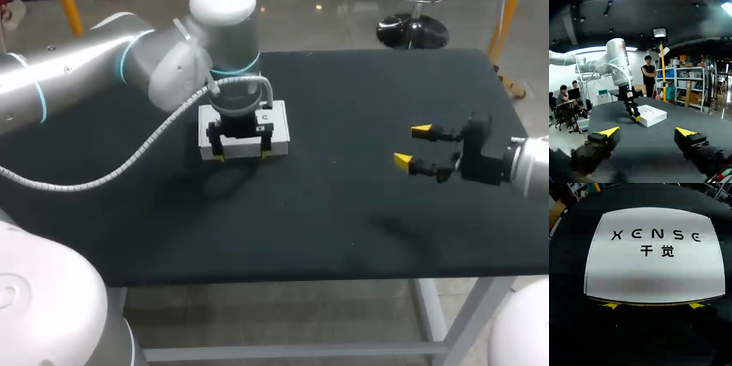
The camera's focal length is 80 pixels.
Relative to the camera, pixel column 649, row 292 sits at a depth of 3 in.
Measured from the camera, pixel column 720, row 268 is 3 in away.
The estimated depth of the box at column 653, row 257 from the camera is 3 in.
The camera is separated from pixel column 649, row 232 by 3 in.
